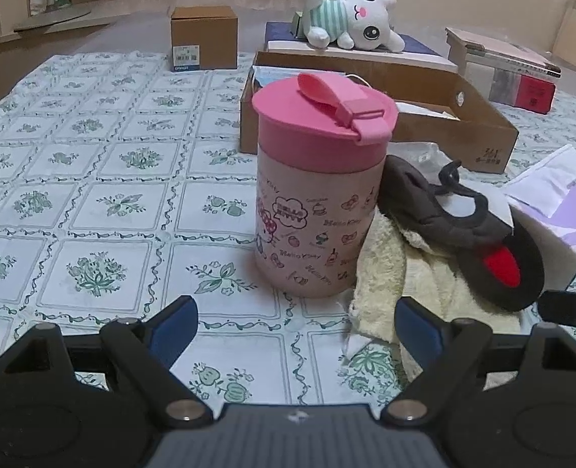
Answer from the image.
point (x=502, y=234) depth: 9.3 inches
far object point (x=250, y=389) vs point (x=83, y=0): point (x=83, y=0)
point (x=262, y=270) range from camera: 11.2 inches
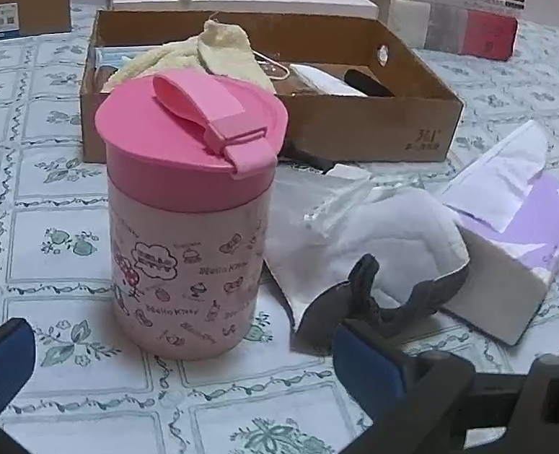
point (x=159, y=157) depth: 8.4 inches
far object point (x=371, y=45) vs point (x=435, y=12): point (x=435, y=12)
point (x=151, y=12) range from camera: 21.5 inches
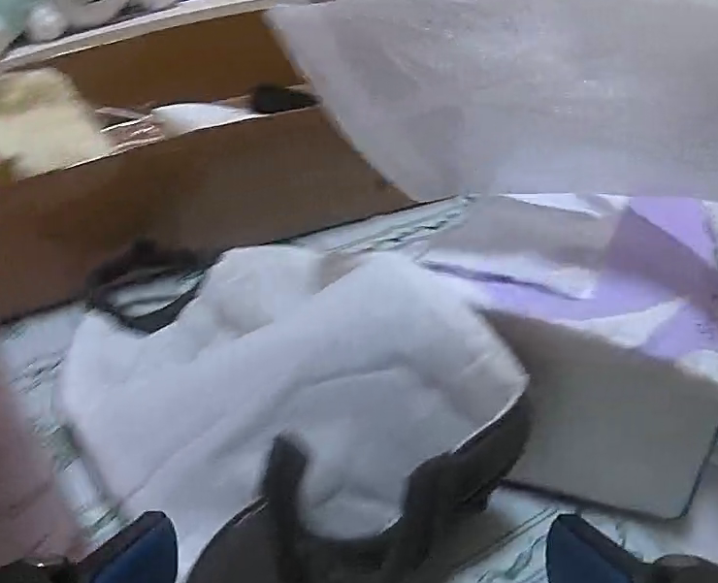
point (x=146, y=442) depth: 8.2 inches
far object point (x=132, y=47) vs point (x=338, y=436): point (x=132, y=47)
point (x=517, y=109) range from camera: 7.4 inches
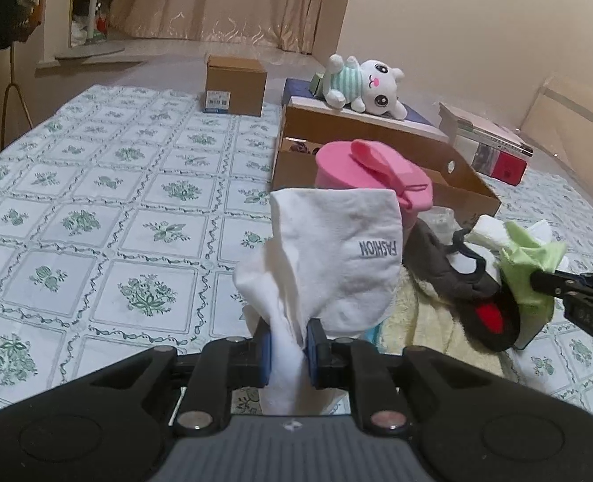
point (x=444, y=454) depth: 1.8 inches
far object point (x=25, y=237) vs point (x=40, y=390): point (x=25, y=237)
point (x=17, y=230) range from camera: 10.6 inches
